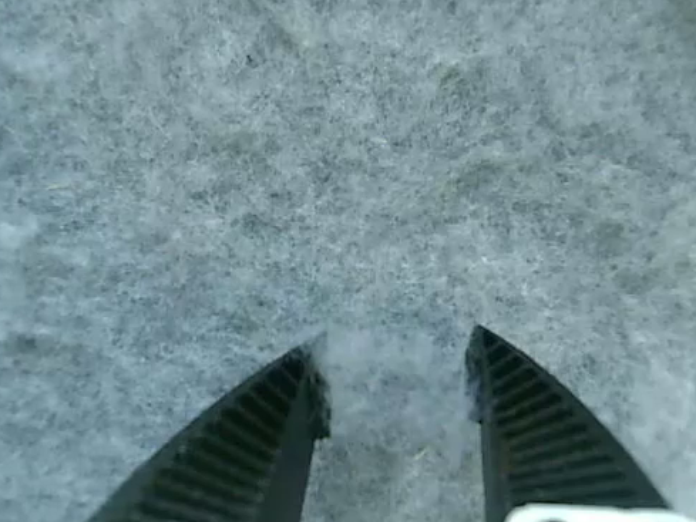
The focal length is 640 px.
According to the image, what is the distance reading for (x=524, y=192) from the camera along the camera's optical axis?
130 millimetres

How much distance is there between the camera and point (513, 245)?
130 millimetres

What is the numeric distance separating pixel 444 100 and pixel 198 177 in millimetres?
54

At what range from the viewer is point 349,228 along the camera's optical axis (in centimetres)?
13.3

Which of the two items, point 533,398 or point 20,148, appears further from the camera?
point 20,148

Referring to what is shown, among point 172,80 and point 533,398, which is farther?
point 172,80

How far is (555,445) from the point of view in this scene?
92mm

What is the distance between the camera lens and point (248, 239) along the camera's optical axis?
5.29 inches

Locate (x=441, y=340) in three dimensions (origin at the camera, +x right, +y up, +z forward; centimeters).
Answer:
(1.9, -1.6, 13.0)

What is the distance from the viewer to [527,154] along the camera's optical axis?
130 millimetres

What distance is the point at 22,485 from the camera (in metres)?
0.137

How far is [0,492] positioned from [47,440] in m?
0.015

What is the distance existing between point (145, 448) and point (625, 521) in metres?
0.096

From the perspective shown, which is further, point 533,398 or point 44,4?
point 44,4

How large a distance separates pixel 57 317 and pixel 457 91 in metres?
0.096

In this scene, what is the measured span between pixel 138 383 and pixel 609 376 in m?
0.096

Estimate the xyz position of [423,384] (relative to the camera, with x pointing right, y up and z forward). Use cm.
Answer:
(1.5, -2.5, 13.0)

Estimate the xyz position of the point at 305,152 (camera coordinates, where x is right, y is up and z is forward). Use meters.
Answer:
(-0.009, 0.023, 0.134)

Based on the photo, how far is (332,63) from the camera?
134 millimetres

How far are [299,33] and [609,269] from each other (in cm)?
8.0

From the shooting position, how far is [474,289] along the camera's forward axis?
0.427 feet
